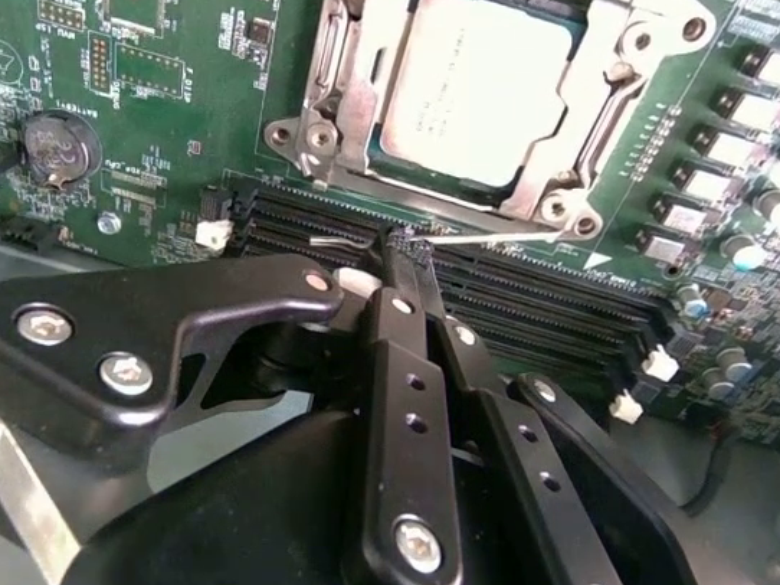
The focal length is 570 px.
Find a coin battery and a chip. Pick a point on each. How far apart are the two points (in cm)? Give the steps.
Coin battery: at (55, 147), depth: about 17.2 cm
Chip: at (477, 82), depth: about 14.3 cm
Offset in the image plane: about 12.2 cm
Depth offset = 17.2 - 14.3 = 2.9 cm
Total distance = sqrt(offset in the image plane^2 + depth offset^2) = sqrt(12.2^2 + 2.9^2) = 12.5 cm
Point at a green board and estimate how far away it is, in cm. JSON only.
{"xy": [182, 88], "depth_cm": 16.3}
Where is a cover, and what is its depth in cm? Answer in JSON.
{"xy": [350, 88], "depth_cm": 14.9}
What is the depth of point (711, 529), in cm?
17.4
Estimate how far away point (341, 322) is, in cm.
11.4
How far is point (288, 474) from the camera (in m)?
0.075
